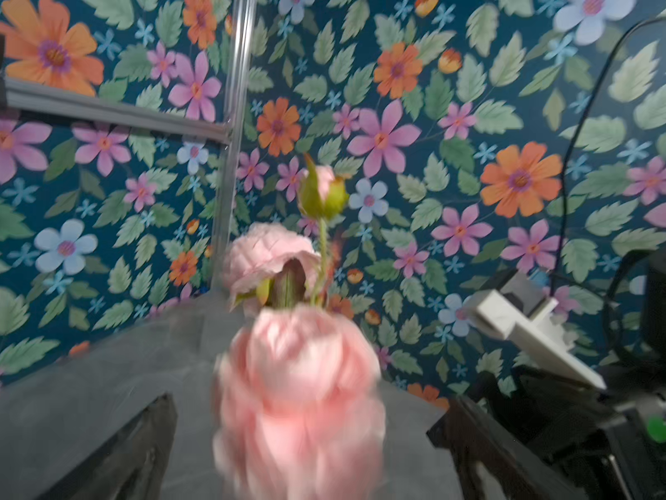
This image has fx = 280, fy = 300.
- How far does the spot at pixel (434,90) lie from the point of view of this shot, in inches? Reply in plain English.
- The spot at pixel (434,90) has a depth from the camera of 21 inches.
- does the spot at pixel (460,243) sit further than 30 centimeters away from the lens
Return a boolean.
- True
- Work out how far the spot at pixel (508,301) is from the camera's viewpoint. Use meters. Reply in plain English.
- Measured from the camera, the spot at pixel (508,301) is 0.22 meters away.
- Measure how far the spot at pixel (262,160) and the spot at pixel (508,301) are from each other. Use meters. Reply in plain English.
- Going straight from the spot at pixel (262,160) to the spot at pixel (508,301) covers 0.61 meters.
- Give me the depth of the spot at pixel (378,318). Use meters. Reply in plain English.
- From where the picture was taken, the spot at pixel (378,318) is about 0.68 meters away.
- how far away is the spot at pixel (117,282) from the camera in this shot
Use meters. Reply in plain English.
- Along the camera's viewing axis, the spot at pixel (117,282) is 0.53 meters out.
